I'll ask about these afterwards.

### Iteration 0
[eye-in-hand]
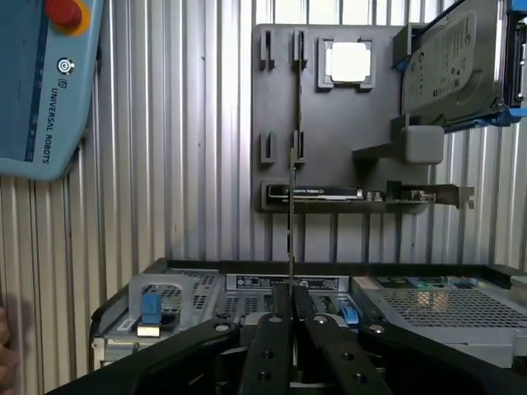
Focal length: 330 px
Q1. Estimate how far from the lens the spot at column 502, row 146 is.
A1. Around 39.2 centimetres.


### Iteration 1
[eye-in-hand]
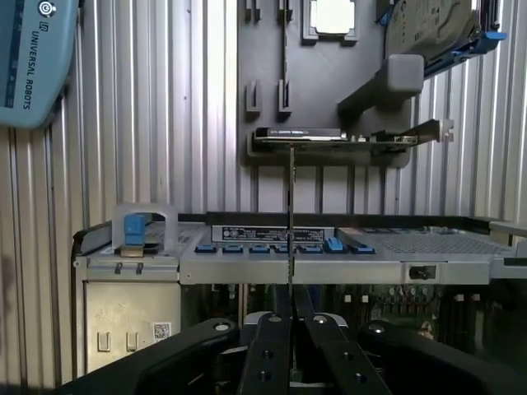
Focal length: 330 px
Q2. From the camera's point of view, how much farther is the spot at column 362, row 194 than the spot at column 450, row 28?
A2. Around 14.0 centimetres.

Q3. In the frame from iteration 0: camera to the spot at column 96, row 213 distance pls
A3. Around 38.2 centimetres.

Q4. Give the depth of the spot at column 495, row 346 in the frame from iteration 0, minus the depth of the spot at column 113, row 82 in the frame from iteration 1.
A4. -14.6 centimetres.


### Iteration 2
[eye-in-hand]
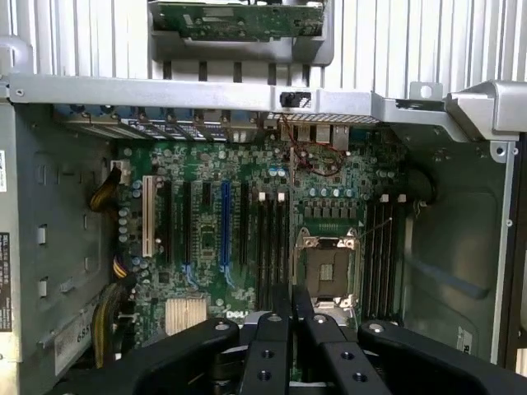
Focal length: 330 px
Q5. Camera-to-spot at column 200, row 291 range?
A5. Around 36.0 centimetres.

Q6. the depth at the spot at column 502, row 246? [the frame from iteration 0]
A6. Around 40.0 centimetres.

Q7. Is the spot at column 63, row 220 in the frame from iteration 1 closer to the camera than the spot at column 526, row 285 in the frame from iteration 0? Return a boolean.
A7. False

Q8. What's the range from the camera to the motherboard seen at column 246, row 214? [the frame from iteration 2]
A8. Around 35.4 centimetres.

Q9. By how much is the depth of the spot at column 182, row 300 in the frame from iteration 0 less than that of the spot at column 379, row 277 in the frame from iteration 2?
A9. 12.6 centimetres.

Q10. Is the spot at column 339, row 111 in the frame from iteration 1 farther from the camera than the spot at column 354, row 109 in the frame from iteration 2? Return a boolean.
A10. True

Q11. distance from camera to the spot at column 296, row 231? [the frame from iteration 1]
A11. Around 38.0 centimetres.

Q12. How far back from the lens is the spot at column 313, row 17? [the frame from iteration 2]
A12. Around 30.2 centimetres.

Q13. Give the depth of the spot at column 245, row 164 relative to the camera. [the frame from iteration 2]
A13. Around 35.8 centimetres.

